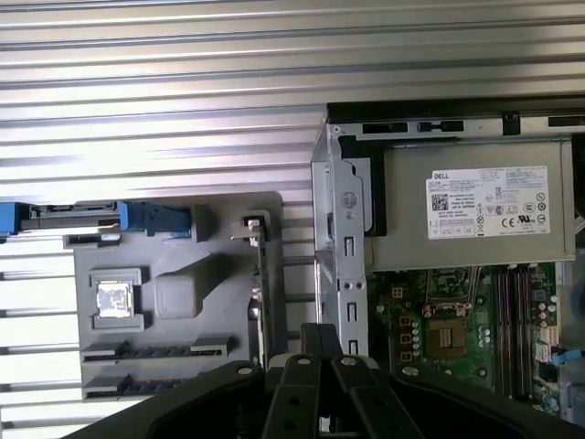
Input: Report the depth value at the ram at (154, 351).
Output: About 14.3 in
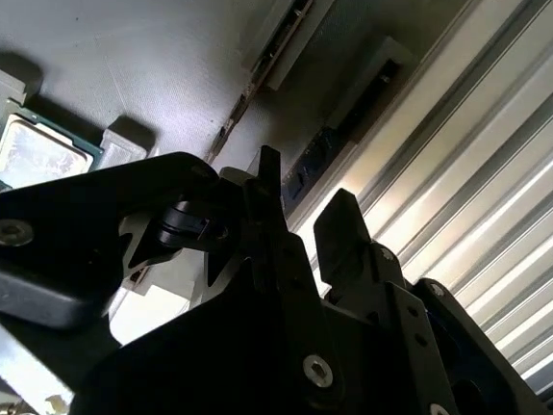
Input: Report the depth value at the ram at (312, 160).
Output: About 6.1 in
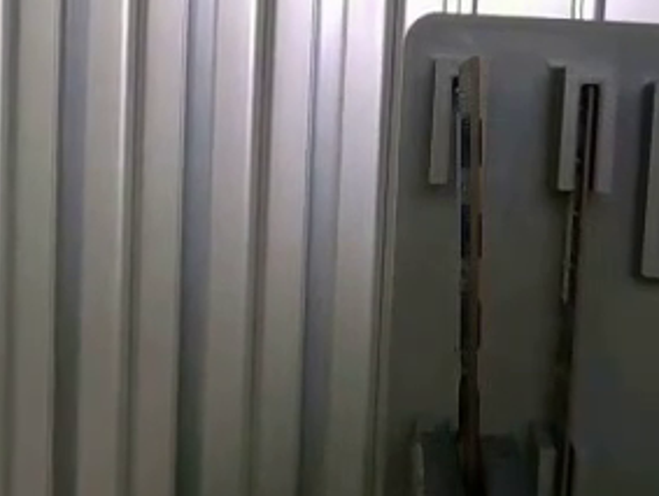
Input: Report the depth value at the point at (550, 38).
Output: About 10.5 in
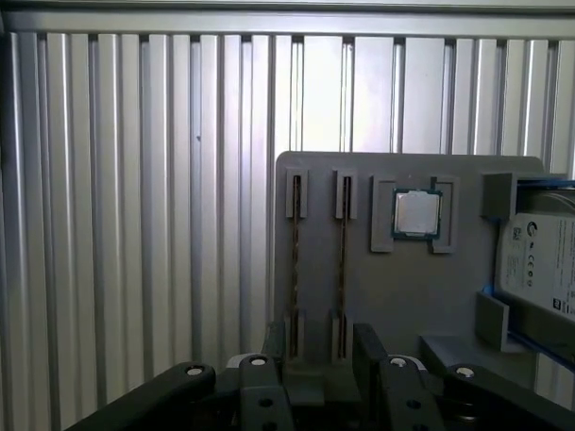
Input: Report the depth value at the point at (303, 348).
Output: About 11.6 in
